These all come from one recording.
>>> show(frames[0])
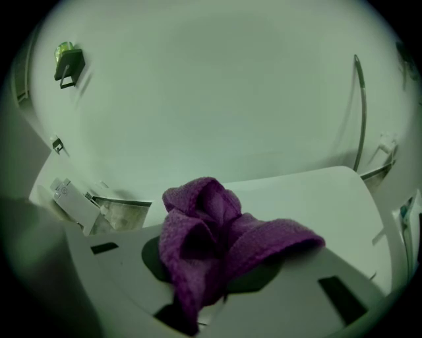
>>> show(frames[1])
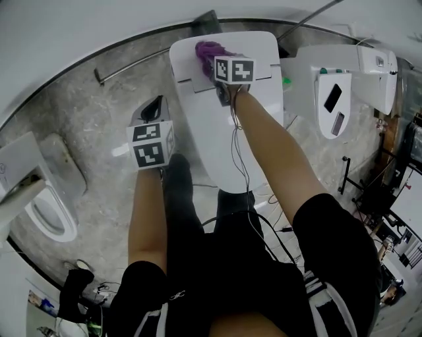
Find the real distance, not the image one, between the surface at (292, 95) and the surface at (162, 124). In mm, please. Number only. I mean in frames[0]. 425
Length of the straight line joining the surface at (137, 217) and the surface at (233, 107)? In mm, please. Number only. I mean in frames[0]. 1128
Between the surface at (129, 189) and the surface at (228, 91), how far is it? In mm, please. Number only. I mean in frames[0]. 920
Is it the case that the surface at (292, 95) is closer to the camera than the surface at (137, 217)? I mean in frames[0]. Yes
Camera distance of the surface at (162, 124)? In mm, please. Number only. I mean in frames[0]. 307
